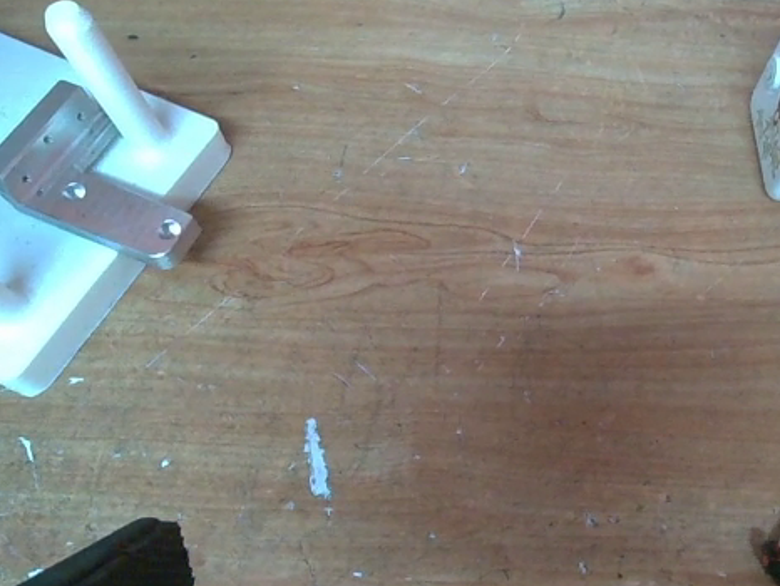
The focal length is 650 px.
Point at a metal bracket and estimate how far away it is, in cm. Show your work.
Position in the image: (41, 168)
Edge pixels: (20, 122), (175, 265)
Size in the image = sqrt((175 - 20)^2 + (265 - 122)^2) = 211 px
Real size: about 7.5 cm
Distance = focal length * real size / size in the image = 650 * 7.5 / 211 = 23.1 cm
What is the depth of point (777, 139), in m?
0.248
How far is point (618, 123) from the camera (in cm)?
27.6
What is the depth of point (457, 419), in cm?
22.1
